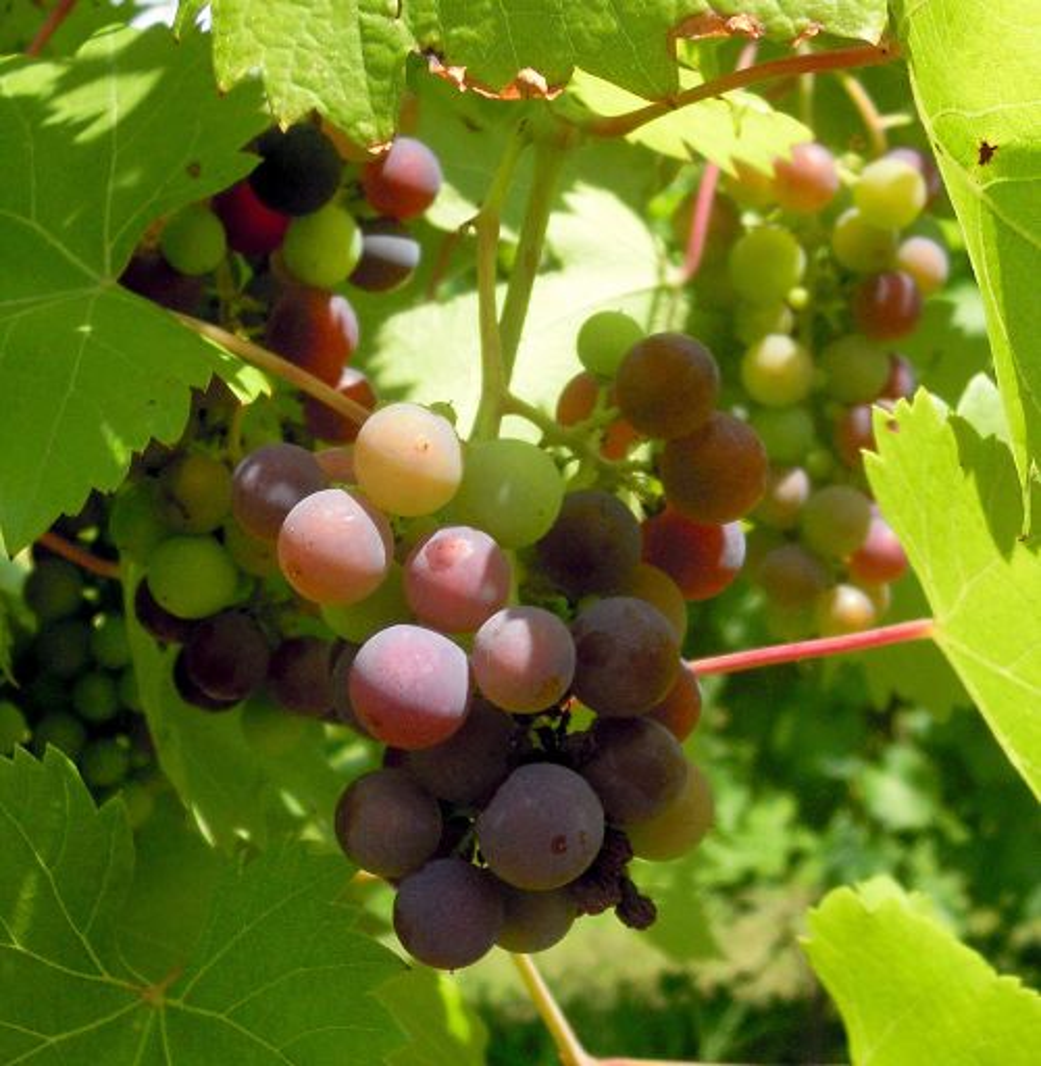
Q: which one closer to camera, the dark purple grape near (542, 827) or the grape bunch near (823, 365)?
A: the dark purple grape
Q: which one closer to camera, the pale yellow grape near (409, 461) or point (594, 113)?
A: the pale yellow grape near (409, 461)
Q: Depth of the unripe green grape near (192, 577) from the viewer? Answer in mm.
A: 417 mm
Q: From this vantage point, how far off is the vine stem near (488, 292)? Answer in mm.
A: 410 mm
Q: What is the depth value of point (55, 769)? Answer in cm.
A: 40.3 cm
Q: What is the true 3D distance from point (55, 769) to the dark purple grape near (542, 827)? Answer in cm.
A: 9.4 cm
